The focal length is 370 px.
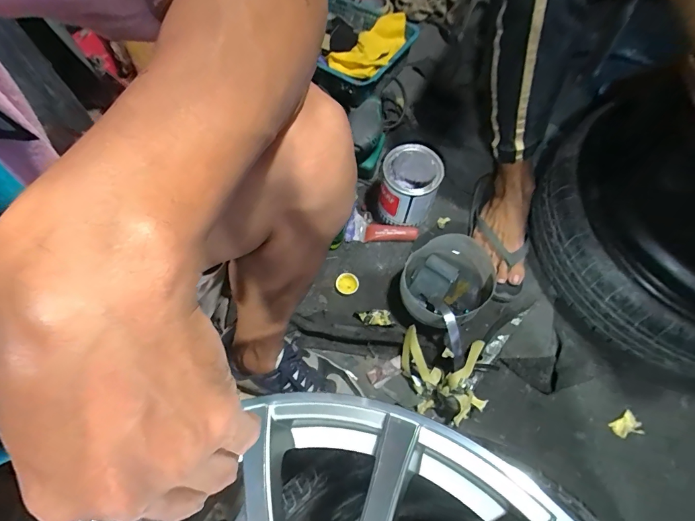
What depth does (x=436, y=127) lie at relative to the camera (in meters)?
1.006

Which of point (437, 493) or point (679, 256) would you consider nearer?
point (437, 493)

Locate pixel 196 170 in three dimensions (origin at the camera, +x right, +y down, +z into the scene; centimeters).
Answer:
(-5.6, -3.3, 13.8)

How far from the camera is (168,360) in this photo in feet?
0.405

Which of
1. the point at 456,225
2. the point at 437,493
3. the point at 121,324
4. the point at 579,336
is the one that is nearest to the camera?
the point at 121,324

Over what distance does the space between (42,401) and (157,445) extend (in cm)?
3.9

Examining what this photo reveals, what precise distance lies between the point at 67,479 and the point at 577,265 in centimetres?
66.3

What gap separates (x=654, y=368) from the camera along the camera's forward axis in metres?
0.637

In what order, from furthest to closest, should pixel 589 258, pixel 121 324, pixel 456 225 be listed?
pixel 456 225
pixel 589 258
pixel 121 324

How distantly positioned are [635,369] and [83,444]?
79.4 centimetres

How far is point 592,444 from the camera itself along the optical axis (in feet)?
1.931

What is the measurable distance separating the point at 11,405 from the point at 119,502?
0.161 ft

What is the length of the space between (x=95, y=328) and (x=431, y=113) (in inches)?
39.75

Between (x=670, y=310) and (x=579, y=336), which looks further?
(x=579, y=336)

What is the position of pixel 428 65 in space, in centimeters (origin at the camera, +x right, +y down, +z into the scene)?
(19.5, -46.9, 89.9)

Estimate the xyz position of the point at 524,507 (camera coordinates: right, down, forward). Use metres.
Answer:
(0.119, 0.167, 0.252)

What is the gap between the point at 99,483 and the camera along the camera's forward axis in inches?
4.98

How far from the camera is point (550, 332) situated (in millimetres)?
705

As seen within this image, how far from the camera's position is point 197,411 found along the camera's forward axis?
0.137 m

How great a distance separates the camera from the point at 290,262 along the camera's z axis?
0.325m

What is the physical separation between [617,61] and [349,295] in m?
0.910

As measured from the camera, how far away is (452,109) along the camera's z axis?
0.929 meters

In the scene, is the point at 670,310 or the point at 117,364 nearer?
the point at 117,364
